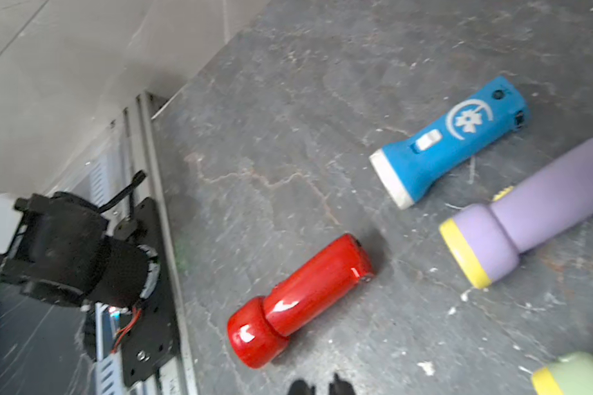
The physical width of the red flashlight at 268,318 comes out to 3.5cm.
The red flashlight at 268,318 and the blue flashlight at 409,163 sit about 15.8cm from each other.
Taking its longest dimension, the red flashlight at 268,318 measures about 12.5cm.
